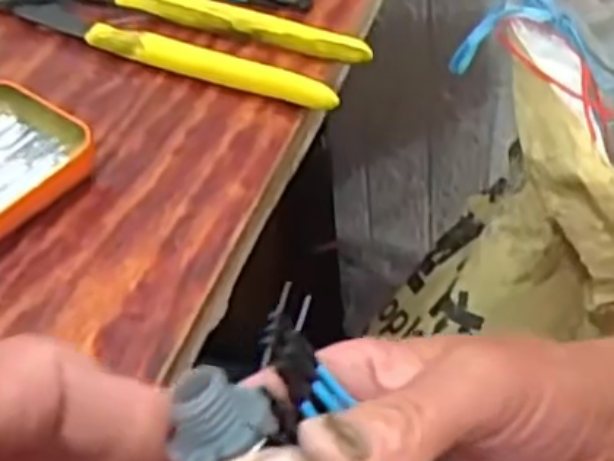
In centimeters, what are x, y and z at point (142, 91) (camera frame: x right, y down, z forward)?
(-7.8, -6.6, 45.6)

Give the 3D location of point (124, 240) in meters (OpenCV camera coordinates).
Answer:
(-0.074, 0.004, 0.385)

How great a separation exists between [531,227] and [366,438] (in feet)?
1.352

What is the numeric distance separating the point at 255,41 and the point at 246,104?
4.5cm

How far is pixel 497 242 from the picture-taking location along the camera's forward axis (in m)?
0.639

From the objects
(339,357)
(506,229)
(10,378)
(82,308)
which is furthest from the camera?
(506,229)

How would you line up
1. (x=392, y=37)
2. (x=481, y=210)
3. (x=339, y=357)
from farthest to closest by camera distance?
(x=392, y=37)
(x=481, y=210)
(x=339, y=357)

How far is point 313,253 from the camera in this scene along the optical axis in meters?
1.137

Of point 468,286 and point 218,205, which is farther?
point 468,286

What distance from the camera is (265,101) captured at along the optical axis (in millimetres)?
441

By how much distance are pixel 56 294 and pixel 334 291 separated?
0.795 meters

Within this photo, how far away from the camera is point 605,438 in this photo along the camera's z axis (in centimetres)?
27.8

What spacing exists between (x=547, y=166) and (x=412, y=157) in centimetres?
58.9

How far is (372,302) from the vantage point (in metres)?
1.166

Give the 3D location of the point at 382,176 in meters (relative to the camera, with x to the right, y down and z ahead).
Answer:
(0.095, -0.068, 1.185)

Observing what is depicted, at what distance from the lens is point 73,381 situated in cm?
20.4

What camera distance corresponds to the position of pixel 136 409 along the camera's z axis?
0.691 ft

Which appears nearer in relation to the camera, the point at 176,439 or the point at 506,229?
the point at 176,439

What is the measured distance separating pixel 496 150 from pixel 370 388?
0.861 m

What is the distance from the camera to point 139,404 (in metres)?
0.211

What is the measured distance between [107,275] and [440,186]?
2.681 feet

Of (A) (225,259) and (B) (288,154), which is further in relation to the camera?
(B) (288,154)

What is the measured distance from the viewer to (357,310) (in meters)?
1.182
